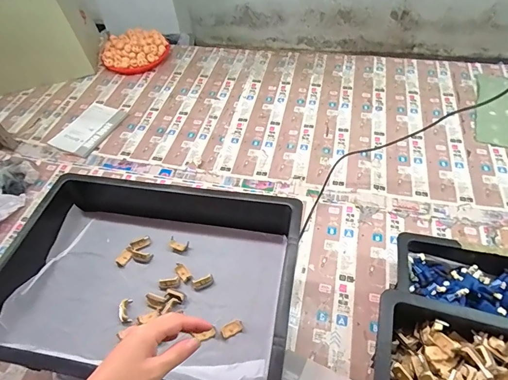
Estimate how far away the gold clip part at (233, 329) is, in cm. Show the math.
Opposite edges: (221, 334), (242, 323)
Actual span: about 3.6 cm
Apparent span = sqrt((242 - 221)^2 + (334 - 323)^2) = 24 px
Focal length: about 340 px
Depth = focal length * actual span / apparent span = 340 * 3.6 / 24 = 51.0 cm
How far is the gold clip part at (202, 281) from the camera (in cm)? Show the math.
Opposite edges: (192, 287), (213, 278)
Actual span: about 3.8 cm
Apparent span = sqrt((213 - 192)^2 + (287 - 278)^2) = 23 px
Depth = focal length * actual span / apparent span = 340 * 3.8 / 23 = 56.2 cm
